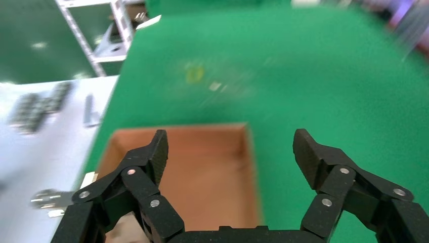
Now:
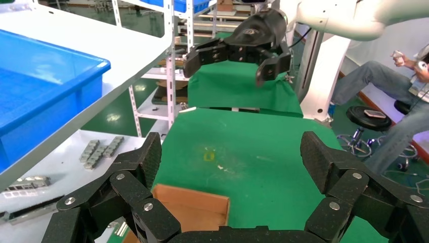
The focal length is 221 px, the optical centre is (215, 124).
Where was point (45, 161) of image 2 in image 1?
out of view
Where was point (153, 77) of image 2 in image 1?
[96, 3]
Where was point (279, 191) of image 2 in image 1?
[311, 101]
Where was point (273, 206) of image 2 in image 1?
[311, 123]
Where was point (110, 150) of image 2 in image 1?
[53, 102]
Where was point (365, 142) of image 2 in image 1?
hidden
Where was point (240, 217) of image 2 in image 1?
[265, 151]
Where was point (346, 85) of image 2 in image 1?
out of view
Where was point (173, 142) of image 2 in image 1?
[138, 69]
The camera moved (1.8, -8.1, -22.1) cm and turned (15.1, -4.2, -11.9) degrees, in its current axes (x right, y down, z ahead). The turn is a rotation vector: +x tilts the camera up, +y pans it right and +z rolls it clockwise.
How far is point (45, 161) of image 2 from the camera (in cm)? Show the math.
Same point in image 1: out of view, so can't triangulate
Depth by eye ≈ 78.1 cm
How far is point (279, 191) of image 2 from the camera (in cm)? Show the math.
Same point in image 1: (311, 101)
Lens distortion: small
With the camera's turn undone = (311, 101) rotated by (-15.1, 4.2, 11.9) degrees = (330, 183)
Disparity in x = 330 − 279 = 51 px
Pixels from centre = 330 − 215 = 115 px
Depth = (focal length × move right − pixels from centre × move ahead) / disparity = (221 × 1.8 − 115 × (-22.1)) / 51 = (397.8 − (-2541.5)) / 51 = 2939.3 / 51 = 57.6 cm
